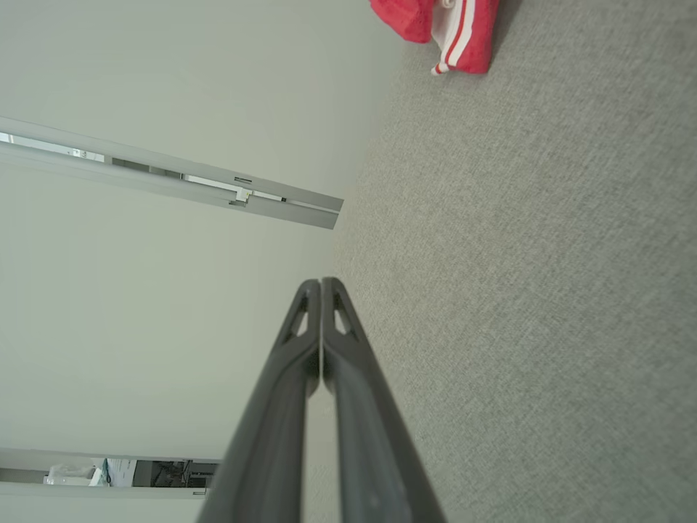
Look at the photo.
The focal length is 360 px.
Q: What is the depth value of the garment located at (462, 30)? (Unit: centimeters) Leave out the unit.
A: 22.8
Q: i need the depth for the spot at pixel (547, 43)
(Unit: centimeters) Leave out the unit.
A: 19.1
Q: Looking at this photo, is the spot at pixel (167, 498) farther from the camera than the spot at pixel (547, 187)?
A: Yes.
Q: Please report the distance between the lens and the spot at pixel (609, 213). (Unit: centimeters) Leave out the unit.
A: 14.9
Q: Assess if the spot at pixel (624, 106) is at a larger distance from the camera than the spot at pixel (218, 382).
A: No.
